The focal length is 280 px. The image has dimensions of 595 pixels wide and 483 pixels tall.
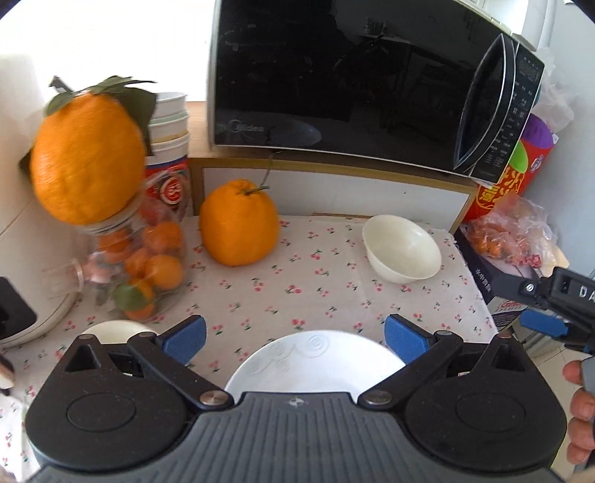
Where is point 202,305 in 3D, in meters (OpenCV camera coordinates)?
(-0.099, 0.057, 0.279)

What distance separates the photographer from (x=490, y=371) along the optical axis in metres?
0.060

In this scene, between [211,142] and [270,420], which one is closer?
[270,420]

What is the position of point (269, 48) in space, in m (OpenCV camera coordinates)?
(-0.026, -0.202, 0.220)

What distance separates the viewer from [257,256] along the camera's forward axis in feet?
1.022

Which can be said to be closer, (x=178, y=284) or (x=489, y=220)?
(x=178, y=284)

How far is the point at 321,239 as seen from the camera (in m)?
0.382

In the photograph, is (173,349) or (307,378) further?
(307,378)

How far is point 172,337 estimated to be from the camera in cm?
10.0

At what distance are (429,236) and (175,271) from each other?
0.328 meters

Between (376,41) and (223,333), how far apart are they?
0.347 metres

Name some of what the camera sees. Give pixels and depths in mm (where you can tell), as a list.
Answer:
- bowl (112, 331)
- plate (312, 366): 239 mm
- cherry-print cloth (298, 286): 321 mm

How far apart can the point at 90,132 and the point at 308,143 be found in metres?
0.236

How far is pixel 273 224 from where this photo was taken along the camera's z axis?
0.311 m

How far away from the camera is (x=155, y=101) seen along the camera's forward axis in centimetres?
18.3

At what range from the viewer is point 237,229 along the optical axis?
0.275 metres

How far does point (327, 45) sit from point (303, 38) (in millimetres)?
26

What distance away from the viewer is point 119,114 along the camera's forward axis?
0.144 metres
